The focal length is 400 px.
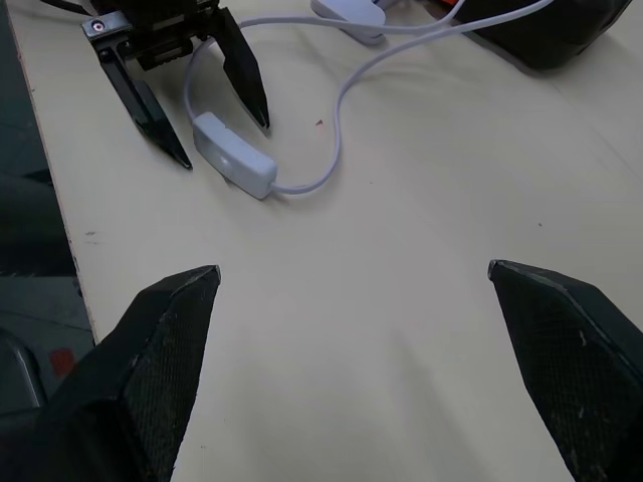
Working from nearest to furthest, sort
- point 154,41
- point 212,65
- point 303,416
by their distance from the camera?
point 303,416 < point 154,41 < point 212,65

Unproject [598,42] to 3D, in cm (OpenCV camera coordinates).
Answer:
(28.3, -19.9, 39.4)

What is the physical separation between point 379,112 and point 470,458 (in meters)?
0.22

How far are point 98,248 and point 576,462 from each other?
0.707ft

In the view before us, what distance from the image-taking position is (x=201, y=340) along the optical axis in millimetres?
90

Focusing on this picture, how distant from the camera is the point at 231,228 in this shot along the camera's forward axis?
0.742 feet

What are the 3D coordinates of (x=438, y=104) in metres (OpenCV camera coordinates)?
(0.095, -0.105, 0.306)

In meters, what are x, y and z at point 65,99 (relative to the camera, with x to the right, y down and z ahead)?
(-0.154, -0.086, 0.240)

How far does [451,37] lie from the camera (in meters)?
0.35

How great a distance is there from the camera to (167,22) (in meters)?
0.21

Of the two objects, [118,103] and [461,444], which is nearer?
[461,444]

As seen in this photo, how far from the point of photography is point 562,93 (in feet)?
1.14

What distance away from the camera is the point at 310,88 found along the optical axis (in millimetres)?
286

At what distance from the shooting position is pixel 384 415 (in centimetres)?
19.5

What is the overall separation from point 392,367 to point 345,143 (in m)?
0.15

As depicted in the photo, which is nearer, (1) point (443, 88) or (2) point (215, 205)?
(2) point (215, 205)

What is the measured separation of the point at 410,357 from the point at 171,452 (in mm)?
163

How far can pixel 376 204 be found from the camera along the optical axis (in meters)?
0.25

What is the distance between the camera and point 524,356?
8.6 centimetres

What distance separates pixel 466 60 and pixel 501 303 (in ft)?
1.00

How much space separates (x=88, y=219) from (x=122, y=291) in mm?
47

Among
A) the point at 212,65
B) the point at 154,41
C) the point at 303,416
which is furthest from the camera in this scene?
the point at 212,65
